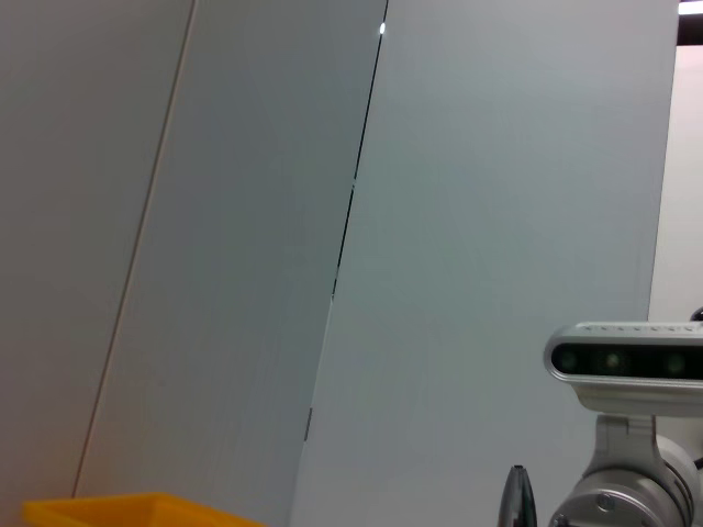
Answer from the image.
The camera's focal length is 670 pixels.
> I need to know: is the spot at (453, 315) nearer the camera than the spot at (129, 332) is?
No
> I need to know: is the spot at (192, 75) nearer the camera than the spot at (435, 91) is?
Yes
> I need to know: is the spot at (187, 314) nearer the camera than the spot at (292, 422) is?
Yes
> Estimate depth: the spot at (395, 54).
Depth: 995 mm.
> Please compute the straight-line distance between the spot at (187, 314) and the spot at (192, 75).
~225 mm
